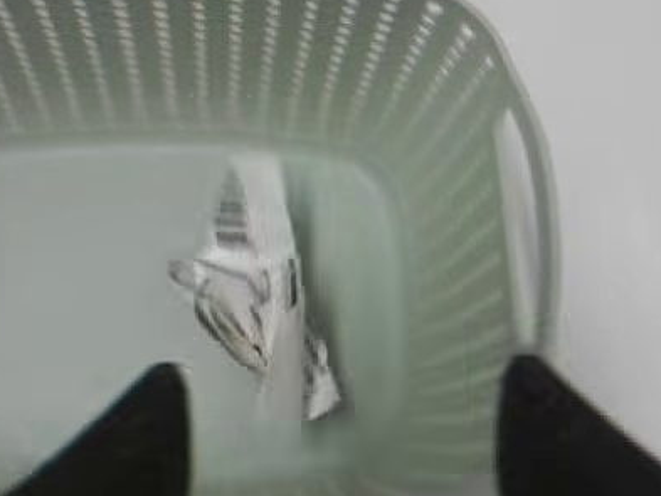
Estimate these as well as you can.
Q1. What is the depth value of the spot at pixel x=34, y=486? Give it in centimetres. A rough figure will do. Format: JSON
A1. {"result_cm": 9}

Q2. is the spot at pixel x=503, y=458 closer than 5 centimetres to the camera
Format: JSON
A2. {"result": false}

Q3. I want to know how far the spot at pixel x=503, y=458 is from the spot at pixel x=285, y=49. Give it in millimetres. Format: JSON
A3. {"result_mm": 166}

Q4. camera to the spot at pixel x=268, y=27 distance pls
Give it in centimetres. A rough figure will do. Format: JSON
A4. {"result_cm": 24}

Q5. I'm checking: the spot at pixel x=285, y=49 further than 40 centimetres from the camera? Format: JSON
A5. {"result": false}

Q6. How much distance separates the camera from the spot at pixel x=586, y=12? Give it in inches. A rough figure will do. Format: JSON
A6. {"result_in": 13}

